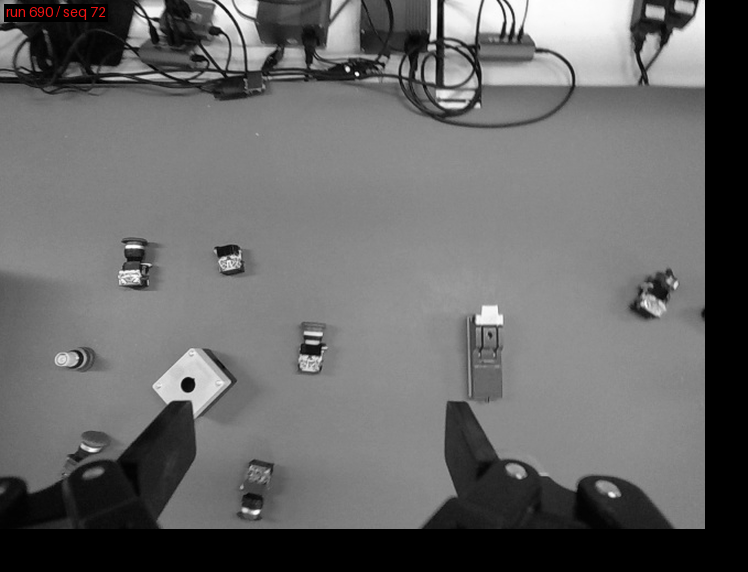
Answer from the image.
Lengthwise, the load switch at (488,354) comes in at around 13.7 cm.
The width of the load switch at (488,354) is 5.0 cm.
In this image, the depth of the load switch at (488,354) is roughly 62.0 cm.
